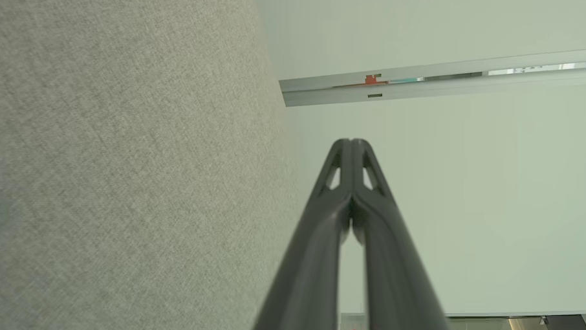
Which one is deeper in the image, pixel x=132, y=126 or pixel x=377, y=48? Tell me briefly.
Answer:
pixel x=377, y=48
Tell me which of pixel x=189, y=118 and pixel x=366, y=195 is more distant from the lens. Answer in a sentence.
Answer:
Pixel x=189, y=118 is more distant.
depth from camera for pixel x=159, y=301
Answer in a sentence.
Answer:
I'd say 0.214 m.
Is the distance from the camera to pixel x=176, y=110 smaller than the distance from the camera to pixel x=530, y=192?
Answer:
yep
What is the distance between pixel x=366, y=195 and pixel x=377, y=48, measured point to point? Tell me briefly.
Answer:
Approximately 0.673 m.
